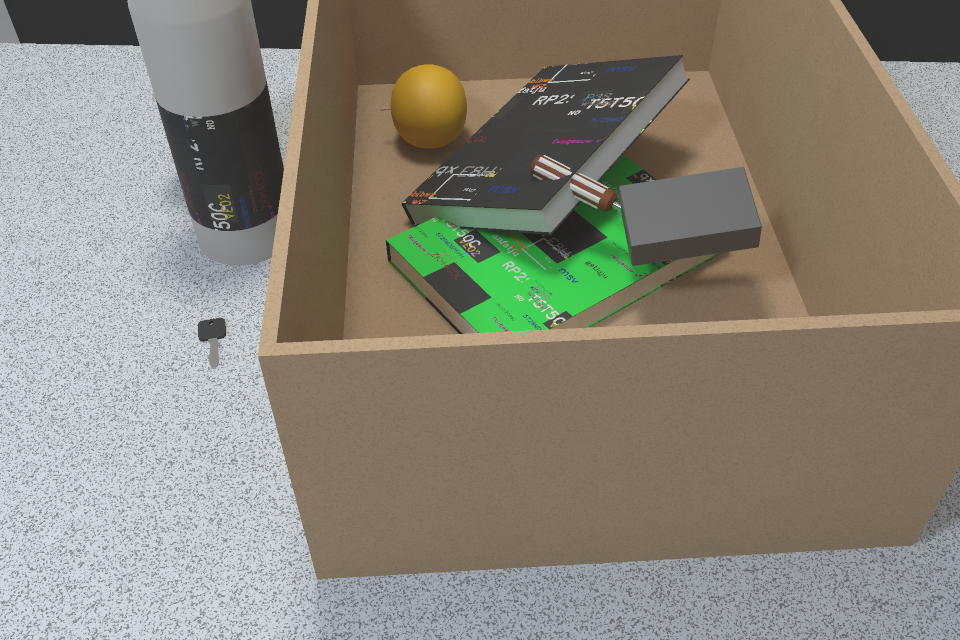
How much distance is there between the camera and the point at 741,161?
3.101ft

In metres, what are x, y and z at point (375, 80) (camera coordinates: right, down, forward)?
(-0.113, -0.259, 1.046)

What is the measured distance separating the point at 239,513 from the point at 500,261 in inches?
11.60

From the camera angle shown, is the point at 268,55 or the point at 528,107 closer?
the point at 528,107

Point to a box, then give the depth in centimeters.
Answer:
(689, 216), 74.2 centimeters

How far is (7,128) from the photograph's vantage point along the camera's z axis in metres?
1.006

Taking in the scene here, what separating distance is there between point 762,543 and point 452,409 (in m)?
0.253

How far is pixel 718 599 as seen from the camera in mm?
625

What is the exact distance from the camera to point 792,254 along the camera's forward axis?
2.718 feet

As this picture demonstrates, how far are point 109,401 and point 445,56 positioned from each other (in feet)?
1.673

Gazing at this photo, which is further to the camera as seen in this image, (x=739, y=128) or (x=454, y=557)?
(x=739, y=128)

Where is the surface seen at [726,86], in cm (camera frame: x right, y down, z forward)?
(25.4, -24.0, 99.6)

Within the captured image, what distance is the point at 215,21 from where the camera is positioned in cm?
69.5

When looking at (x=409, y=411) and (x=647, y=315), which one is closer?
(x=409, y=411)

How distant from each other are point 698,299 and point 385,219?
292 mm

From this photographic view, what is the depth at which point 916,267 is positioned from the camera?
2.001ft

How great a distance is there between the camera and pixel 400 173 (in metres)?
0.939

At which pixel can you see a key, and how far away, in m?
(212, 337), 0.790 m

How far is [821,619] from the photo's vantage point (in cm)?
61.5
